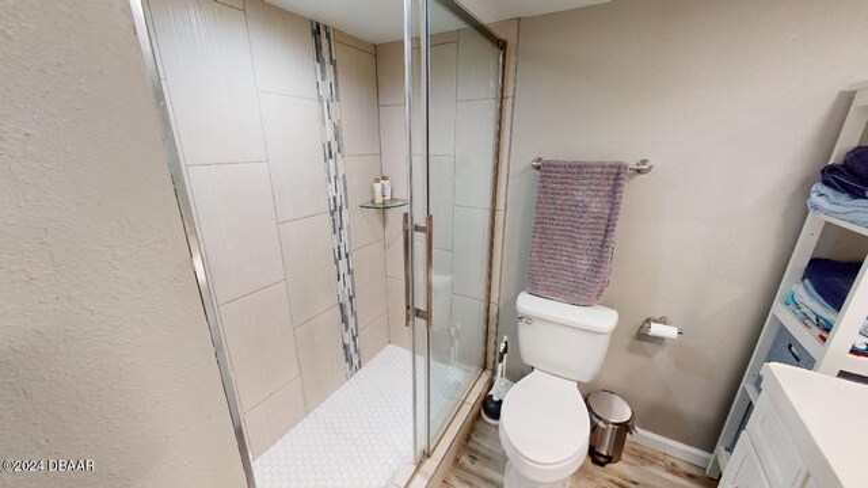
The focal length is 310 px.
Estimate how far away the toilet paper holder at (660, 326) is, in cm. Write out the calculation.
Endpoints: (639, 327), (683, 333)
Real size ≈ 20.2 cm
Size in the image = √((683 - 639)² + (333 - 327)²) = 44 px
Depth = focal length · real size / size in the image = 310 · 20.2 / 44 = 142.3 cm
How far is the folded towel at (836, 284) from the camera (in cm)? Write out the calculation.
Endpoints: (860, 261), (835, 311)
Real size ≈ 17.9 cm
Size in the image = √((860 - 835)² + (311 - 261)²) = 56 px
Depth = focal length · real size / size in the image = 310 · 17.9 / 56 = 99.1 cm
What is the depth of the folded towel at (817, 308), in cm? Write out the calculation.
Endpoints: (792, 285), (832, 327)
Real size ≈ 18.5 cm
Size in the image = √((832 - 792)² + (327 - 285)²) = 58 px
Depth = focal length · real size / size in the image = 310 · 18.5 / 58 = 98.9 cm
